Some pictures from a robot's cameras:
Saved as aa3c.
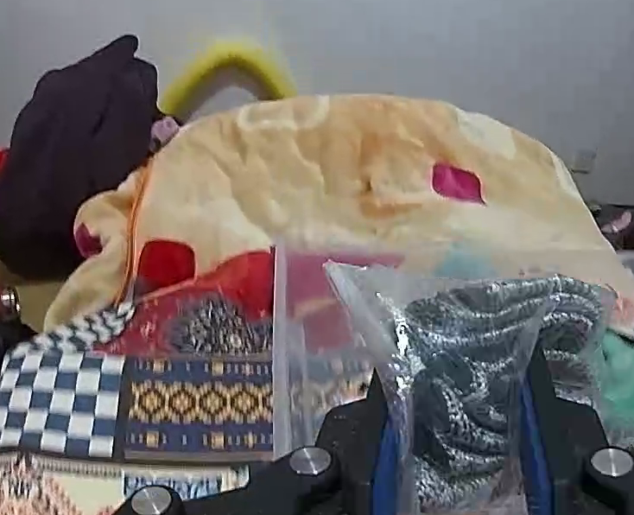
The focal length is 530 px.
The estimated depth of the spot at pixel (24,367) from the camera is 29.6 cm.
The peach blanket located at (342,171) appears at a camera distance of 78.6 cm.
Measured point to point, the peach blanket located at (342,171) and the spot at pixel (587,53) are 128.4 cm apart.
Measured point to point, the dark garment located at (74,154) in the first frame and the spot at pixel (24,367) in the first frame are 52.7 cm apart.
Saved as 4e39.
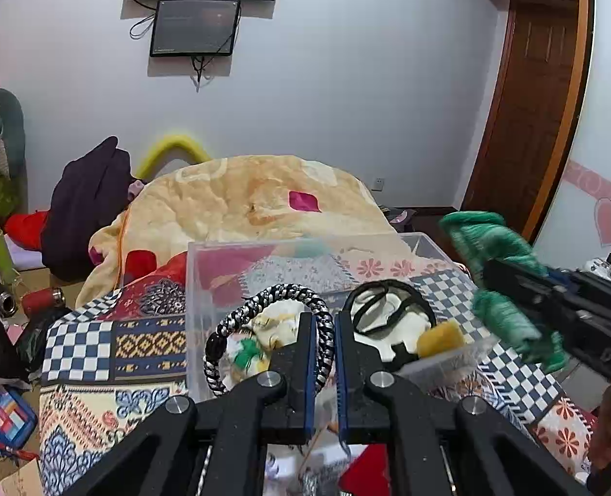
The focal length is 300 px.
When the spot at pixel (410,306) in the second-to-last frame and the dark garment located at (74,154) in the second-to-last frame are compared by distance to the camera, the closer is the spot at pixel (410,306) in the second-to-last frame.
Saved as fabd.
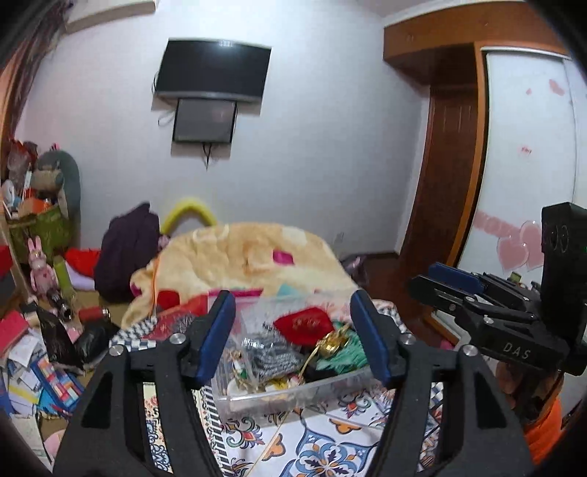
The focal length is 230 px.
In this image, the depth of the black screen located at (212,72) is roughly 109.5 cm.
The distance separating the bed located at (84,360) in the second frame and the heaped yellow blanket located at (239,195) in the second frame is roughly 59.9 cm.
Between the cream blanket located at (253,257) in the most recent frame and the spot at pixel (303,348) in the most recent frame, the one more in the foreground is the spot at pixel (303,348) in the most recent frame.
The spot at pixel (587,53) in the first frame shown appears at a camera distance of 154.5 cm.
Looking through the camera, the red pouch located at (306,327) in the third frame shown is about 26.9 cm away.
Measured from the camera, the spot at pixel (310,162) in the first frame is 79.0 cm away.
